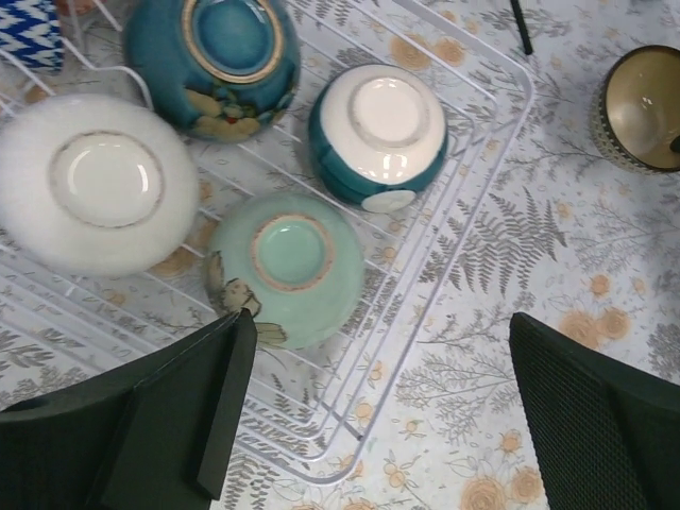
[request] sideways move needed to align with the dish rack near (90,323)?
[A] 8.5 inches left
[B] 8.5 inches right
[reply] [A] 8.5 inches left
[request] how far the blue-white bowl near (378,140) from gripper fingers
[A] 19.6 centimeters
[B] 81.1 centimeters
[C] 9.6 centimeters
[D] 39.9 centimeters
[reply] [A] 19.6 centimeters
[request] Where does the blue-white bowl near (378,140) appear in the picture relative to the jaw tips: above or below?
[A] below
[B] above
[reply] [B] above
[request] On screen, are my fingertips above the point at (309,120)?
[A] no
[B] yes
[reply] [A] no
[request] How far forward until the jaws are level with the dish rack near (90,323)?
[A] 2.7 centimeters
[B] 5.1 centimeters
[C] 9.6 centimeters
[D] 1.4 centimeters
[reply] [C] 9.6 centimeters
